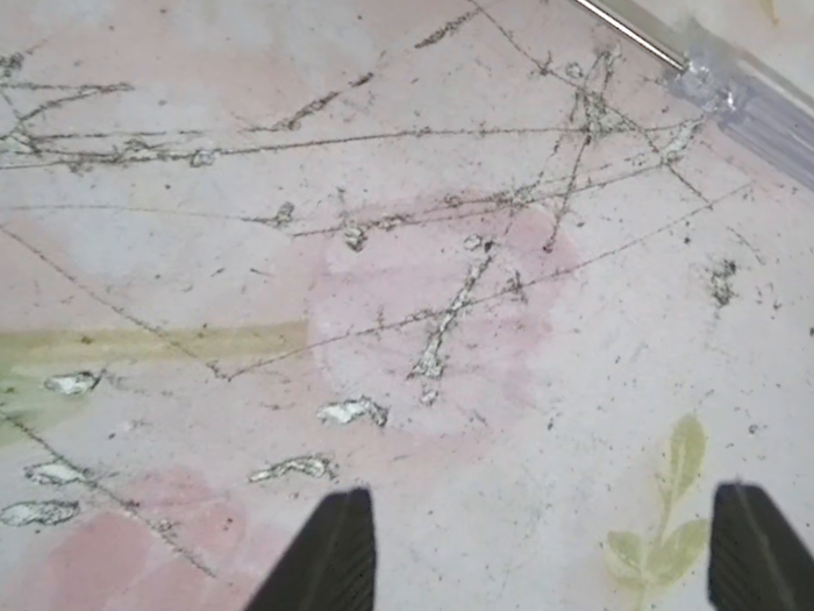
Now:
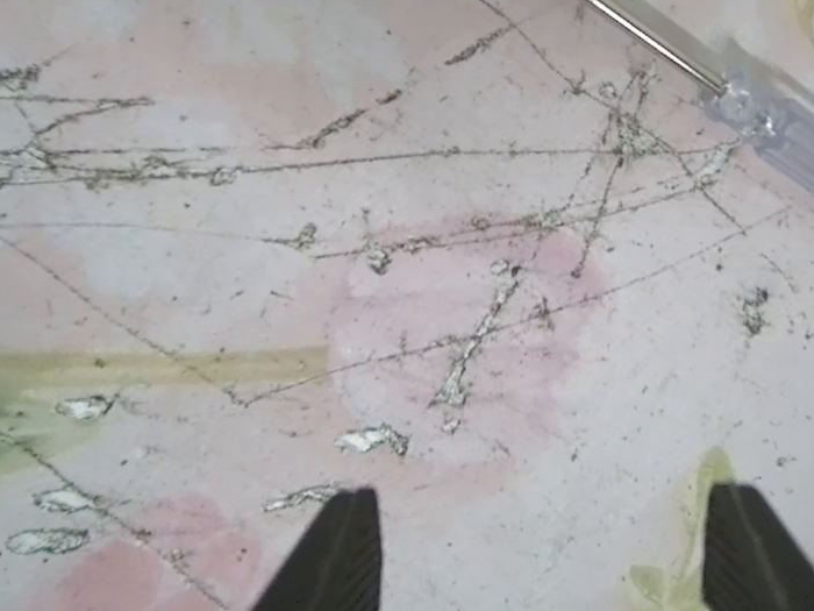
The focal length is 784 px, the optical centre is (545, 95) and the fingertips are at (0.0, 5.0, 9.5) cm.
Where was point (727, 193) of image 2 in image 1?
[693, 168]
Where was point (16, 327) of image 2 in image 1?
[5, 306]
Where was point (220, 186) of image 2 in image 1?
[199, 168]
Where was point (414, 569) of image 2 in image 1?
[396, 537]
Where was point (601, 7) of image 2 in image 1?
out of view
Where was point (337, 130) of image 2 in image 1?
[312, 113]
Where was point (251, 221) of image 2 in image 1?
[230, 201]
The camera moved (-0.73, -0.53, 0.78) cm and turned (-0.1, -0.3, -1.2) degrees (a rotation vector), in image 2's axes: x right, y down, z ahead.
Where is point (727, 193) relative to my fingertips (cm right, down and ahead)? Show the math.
Match in image 1: (693, 168)
Lens distortion: small
Corrected for the turn = (693, 168) rotated by (0.1, 0.3, 1.2) degrees = (696, 170)
Shift in x = 696 − 727 = -31 px
Pixels from centre = 696 − 545 = 151 px
Depth = (focal length × move right − pixels from centre × move ahead) / shift = (784 × (-0.73) − 151 × 0.78) / (-31) = (-572.32 − 117.78) / (-31) = -690.1 / (-31) = 22.3 cm
Right of the camera ≈ 5.2 cm
Down from the camera ≈ 2.6 cm
From the fingertips = (right, down, depth) − fingertips = (5.2, 2.6, 22.3) − (0.0, 5.0, 9.5) = (5.2, -2.4, 12.8) cm
Would the fingertips close on that exact spot? no
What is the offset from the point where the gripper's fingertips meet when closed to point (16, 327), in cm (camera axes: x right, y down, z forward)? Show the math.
Match in image 1: (5, 306)
Lens distortion: small
Corrected for the turn = (5, 306) rotated by (0.1, 0.3, 1.2) degrees = (7, 293)
Shift in y = 293 − 327 = -34 px
Pixels from centre = 293 − 95 = 198 px
Depth = (focal length × move down − pixels from centre × move ahead) / shift = (784 × (-0.53) − 198 × 0.78) / (-34) = (-415.52 − 154.44) / (-34) = -569.96 / (-34) = 16.8 cm
Right of the camera ≈ -11.3 cm
Down from the camera ≈ 4.7 cm
From the fingertips = (right, down, depth) − fingertips = (-11.3, 4.7, 16.8) − (0.0, 5.0, 9.5) = (-11.3, -0.3, 7.3) cm
Would the fingertips close on that exact spot? no
